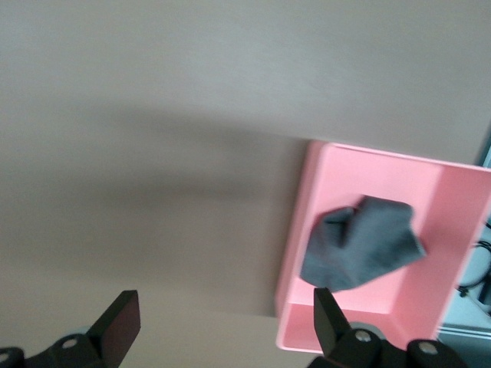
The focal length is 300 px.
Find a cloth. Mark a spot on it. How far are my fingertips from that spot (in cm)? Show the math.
Where the fingertips would meet: at (227, 293), depth ≈ 16.4 cm
Cloth: at (360, 242), depth ≈ 48.1 cm
Forward = object depth - fingertip depth = 48.1 - 16.4 = 31.7 cm
Right of the fingertips ≈ 19.5 cm
Down from the fingertips ≈ 3.4 cm
Total distance = √(forward² + right² + down²) = √(31.7² + 19.5² + 3.4²) = 37.4 cm
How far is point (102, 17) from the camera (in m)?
0.41
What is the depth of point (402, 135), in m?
0.47
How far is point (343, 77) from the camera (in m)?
0.44
